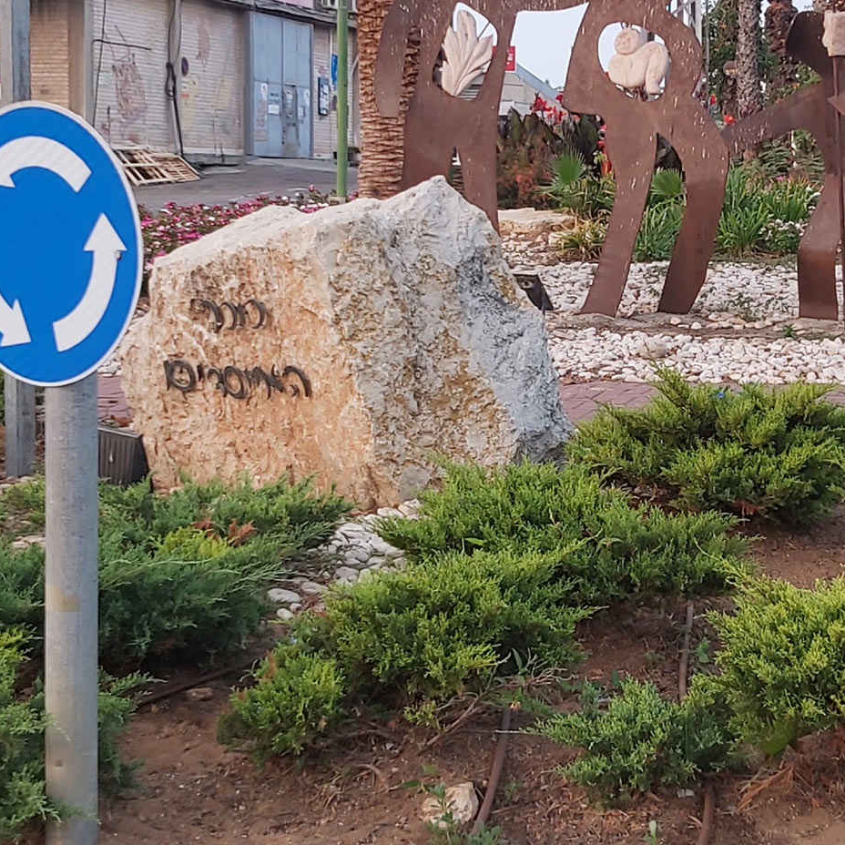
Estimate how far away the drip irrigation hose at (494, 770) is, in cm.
298.5
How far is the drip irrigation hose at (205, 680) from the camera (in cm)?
340.9
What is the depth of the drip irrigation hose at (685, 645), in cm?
358.8
